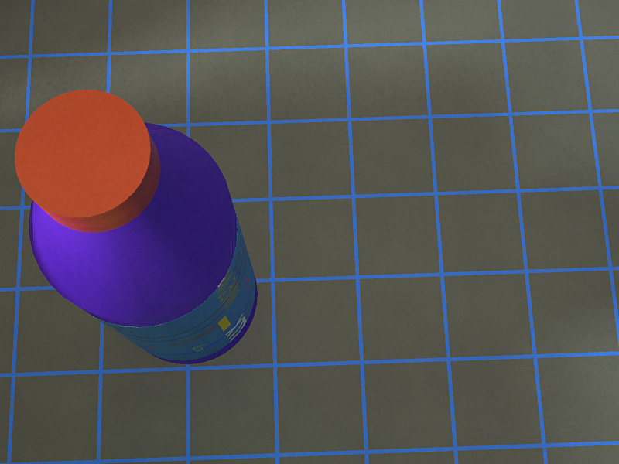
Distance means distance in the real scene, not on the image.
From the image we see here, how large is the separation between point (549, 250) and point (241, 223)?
131 mm

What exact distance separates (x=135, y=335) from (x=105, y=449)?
96mm

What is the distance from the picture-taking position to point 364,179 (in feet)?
1.213

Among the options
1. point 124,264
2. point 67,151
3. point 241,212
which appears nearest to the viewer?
point 67,151

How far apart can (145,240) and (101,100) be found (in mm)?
37

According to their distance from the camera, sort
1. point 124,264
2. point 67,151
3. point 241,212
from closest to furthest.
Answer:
point 67,151
point 124,264
point 241,212

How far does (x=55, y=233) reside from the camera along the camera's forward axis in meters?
0.213

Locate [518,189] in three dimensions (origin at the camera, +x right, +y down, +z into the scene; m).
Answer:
(0.090, -0.018, 0.369)

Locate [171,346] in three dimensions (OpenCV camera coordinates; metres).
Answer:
(-0.047, 0.039, 0.293)

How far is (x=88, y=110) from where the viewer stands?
192mm

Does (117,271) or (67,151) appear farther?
(117,271)

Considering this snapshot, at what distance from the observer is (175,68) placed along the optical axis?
1.257 feet

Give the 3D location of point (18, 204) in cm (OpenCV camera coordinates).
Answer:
(-12.4, -1.2, 36.7)

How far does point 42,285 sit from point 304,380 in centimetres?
11.6

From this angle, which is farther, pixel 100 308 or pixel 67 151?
pixel 100 308

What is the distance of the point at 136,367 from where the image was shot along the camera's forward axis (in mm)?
349

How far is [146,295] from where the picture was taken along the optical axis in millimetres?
226

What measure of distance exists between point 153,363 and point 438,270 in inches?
4.88

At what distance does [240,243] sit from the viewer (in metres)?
0.267

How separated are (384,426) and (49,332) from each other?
142 millimetres

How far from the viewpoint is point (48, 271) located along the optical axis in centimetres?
23.2

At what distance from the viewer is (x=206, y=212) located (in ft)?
0.748
